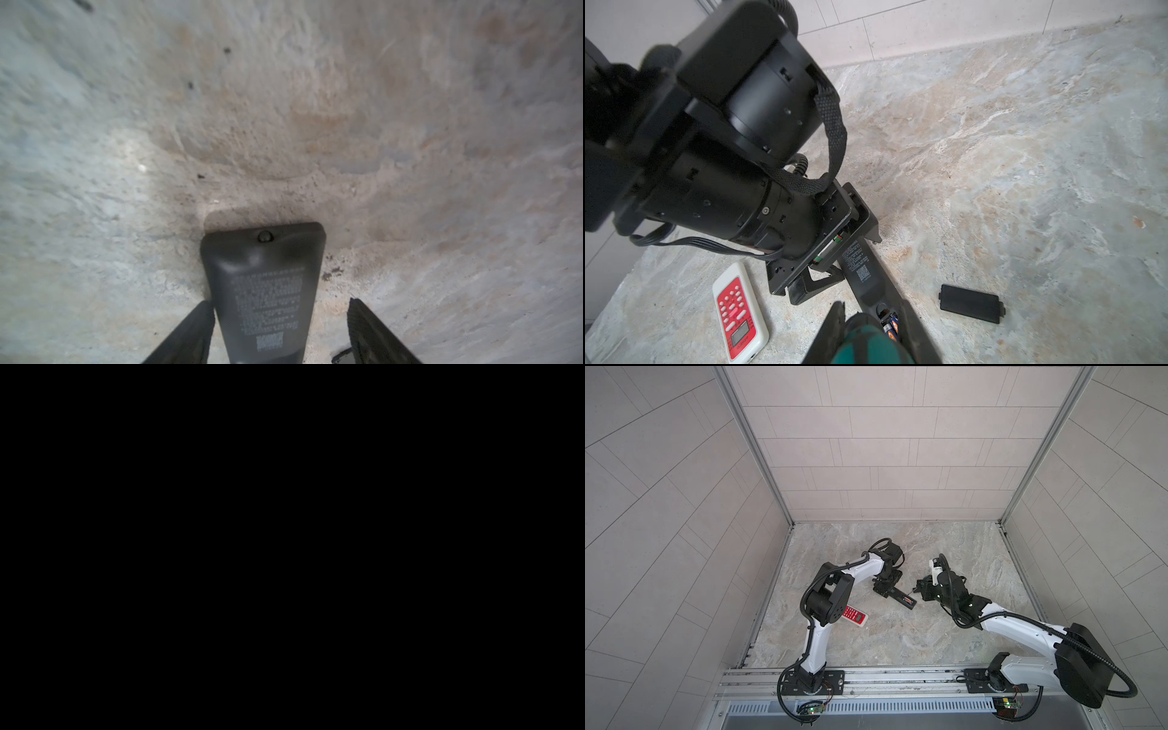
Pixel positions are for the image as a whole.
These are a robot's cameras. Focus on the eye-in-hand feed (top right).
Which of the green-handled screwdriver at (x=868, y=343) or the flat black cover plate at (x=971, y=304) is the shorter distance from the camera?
The green-handled screwdriver
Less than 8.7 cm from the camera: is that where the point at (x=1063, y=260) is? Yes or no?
No
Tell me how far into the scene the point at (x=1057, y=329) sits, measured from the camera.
18.0 cm
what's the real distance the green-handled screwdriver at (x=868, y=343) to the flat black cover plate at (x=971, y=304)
18.8 cm
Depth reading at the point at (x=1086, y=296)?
18.4 cm
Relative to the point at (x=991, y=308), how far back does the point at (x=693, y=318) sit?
12.6 cm
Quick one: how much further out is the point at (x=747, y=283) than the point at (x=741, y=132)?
19.9 cm
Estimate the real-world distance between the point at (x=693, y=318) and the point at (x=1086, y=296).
50.4 cm
